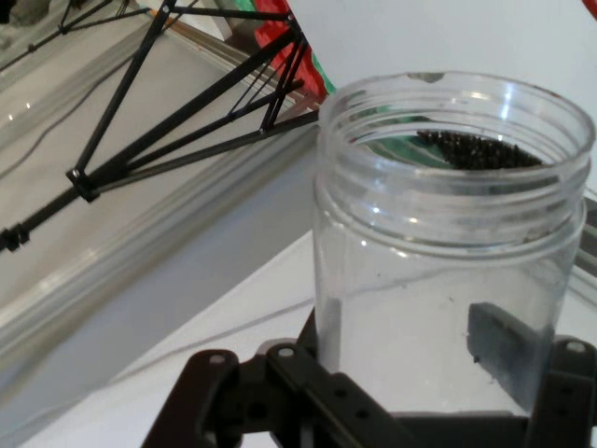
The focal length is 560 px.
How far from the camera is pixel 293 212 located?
1.029 m

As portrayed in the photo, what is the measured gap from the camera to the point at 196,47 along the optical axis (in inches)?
80.66

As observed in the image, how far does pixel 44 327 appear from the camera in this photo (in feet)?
3.541

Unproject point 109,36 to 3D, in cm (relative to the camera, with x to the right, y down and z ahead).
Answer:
(-104.1, -103.7, 314.6)

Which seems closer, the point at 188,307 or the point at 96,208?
the point at 188,307

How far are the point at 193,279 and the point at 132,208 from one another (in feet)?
1.374

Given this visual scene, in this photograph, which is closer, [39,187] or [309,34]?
[309,34]

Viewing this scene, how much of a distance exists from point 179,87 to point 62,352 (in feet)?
3.945

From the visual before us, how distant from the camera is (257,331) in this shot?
0.846 metres

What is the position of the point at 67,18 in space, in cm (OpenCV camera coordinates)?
(-127.0, -113.8, 314.2)

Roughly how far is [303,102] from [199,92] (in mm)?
776

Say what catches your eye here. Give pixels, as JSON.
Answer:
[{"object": "jar", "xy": [448, 279]}]

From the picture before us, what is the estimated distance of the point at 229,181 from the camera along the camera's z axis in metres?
1.143

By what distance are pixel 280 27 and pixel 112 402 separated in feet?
2.386

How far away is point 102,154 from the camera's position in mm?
1888

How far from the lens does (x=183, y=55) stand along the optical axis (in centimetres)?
225.2

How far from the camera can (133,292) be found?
107.7 centimetres

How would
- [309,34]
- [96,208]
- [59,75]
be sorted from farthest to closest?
[59,75]
[96,208]
[309,34]
